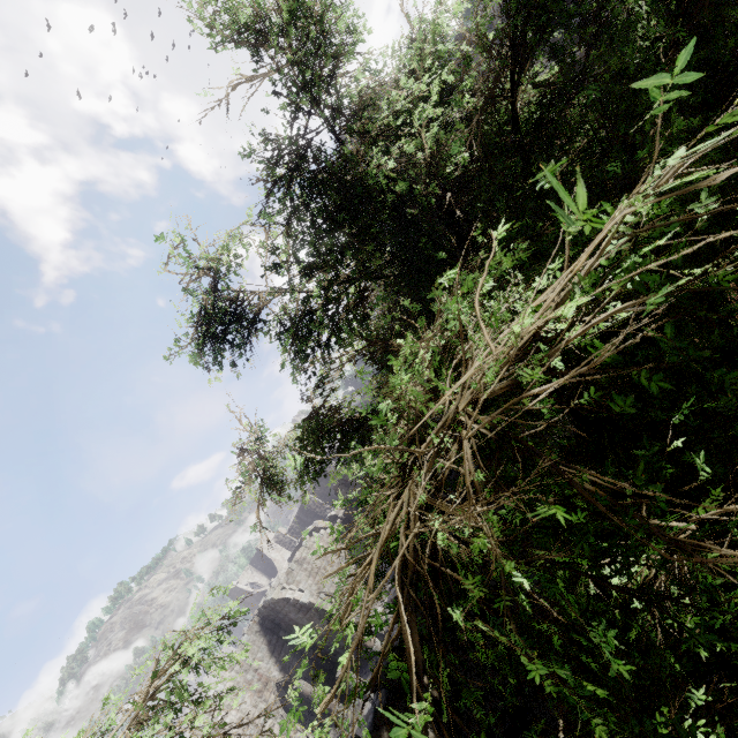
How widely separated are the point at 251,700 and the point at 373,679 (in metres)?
26.3

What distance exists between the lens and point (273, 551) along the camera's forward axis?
4516 cm

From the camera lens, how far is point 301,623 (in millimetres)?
22047

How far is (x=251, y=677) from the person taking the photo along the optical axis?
68.9 ft

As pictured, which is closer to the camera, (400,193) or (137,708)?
(137,708)

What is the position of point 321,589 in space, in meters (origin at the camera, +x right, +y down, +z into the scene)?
(-3.41, 15.72, 26.27)

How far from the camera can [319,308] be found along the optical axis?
503 cm

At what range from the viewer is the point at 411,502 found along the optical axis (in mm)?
1403

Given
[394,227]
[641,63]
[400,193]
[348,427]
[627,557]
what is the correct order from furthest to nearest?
[348,427]
[394,227]
[400,193]
[641,63]
[627,557]

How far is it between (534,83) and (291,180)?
2.57m

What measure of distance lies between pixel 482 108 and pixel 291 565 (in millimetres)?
29175

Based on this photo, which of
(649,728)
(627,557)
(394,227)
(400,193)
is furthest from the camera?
(394,227)

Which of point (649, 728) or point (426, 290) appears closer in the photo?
point (649, 728)

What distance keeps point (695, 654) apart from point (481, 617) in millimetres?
6616

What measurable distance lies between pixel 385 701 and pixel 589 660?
6773 mm

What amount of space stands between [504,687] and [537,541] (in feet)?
27.1

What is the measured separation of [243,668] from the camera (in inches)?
834

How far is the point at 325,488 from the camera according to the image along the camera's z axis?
39.9m

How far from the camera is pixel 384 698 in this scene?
603cm

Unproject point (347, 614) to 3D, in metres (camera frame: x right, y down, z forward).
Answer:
(-0.09, 0.98, 1.47)

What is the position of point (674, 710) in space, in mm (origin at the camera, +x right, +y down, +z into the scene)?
(1463, 1640, 1771)

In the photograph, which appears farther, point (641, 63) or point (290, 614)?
point (290, 614)

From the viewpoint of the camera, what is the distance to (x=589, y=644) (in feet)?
7.80
